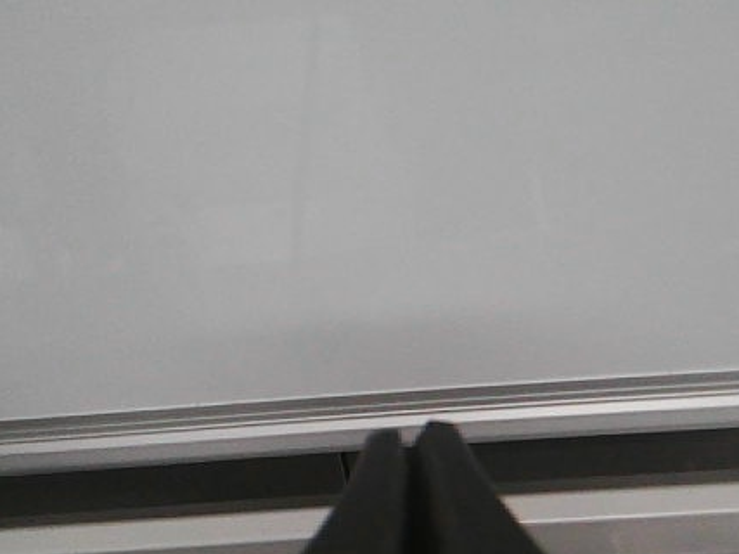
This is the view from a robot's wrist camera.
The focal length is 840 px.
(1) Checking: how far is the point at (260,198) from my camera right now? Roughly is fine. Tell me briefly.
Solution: Looks like 10 inches.
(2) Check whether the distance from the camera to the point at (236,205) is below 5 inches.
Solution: nope
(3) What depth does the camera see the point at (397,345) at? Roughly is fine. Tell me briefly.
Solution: 11 inches, roughly.
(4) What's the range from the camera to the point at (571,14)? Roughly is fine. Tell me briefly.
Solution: 9 inches or so.
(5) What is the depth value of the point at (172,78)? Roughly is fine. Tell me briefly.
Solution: About 9 inches.
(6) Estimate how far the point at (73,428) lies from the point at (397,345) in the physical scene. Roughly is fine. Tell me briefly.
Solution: Approximately 4 inches.
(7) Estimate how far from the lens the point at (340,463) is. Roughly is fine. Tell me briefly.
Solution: Maybe 12 inches.
